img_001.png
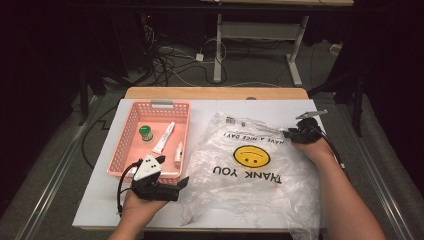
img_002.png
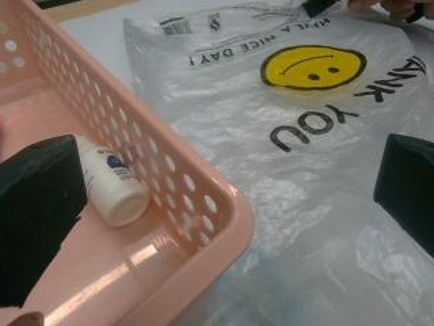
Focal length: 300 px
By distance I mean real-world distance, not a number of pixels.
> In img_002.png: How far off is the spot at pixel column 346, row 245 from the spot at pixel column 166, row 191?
About 12.4 cm
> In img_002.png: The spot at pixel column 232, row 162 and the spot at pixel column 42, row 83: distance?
About 20.4 cm
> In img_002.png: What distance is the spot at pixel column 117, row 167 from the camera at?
About 18.5 cm
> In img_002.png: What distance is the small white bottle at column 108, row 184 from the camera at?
About 17.7 cm
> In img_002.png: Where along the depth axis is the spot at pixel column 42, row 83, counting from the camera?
About 28.5 cm
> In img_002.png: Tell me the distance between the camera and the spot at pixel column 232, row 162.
About 23.6 cm
